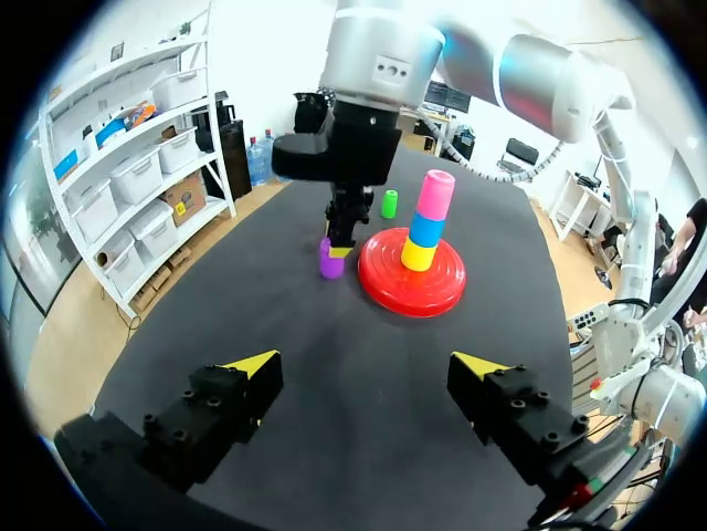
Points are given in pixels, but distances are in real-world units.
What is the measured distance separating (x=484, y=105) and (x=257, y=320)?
274.5 centimetres

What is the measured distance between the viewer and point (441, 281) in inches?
12.83

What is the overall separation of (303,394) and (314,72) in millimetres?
2958

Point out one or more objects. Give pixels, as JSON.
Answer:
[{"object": "purple cylinder", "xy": [330, 261]}]

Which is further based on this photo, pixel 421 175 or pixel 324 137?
pixel 421 175

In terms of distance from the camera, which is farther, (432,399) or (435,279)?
(435,279)

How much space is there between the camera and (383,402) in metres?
0.227

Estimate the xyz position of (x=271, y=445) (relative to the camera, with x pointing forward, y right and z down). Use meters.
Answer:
(0.178, -0.097, 0.183)

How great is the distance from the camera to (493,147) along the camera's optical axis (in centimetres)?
203.3

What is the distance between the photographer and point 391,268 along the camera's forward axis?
33.6 cm

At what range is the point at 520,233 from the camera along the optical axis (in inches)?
19.46

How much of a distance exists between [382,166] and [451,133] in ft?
7.445

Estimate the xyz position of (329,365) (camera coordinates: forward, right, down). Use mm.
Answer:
(253, -40, 111)

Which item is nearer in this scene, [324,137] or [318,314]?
[324,137]

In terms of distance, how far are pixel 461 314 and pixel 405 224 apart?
0.717ft

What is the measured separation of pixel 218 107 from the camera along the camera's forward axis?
118.3cm

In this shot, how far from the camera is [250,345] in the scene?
255 mm

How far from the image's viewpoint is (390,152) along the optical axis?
19.5 cm
